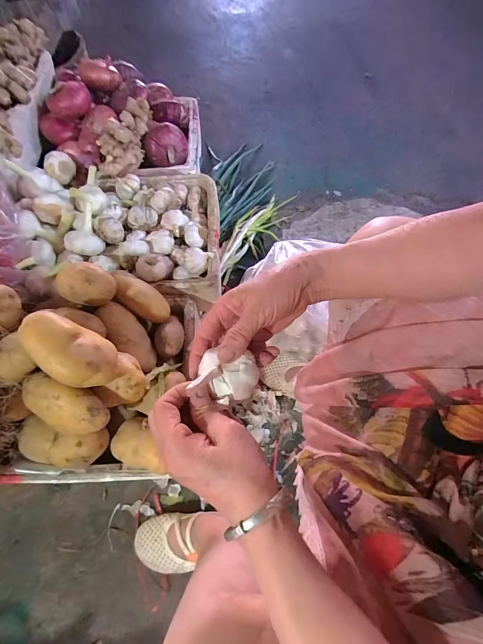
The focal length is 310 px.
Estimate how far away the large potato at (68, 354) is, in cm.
39.8
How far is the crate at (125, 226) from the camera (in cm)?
64.6
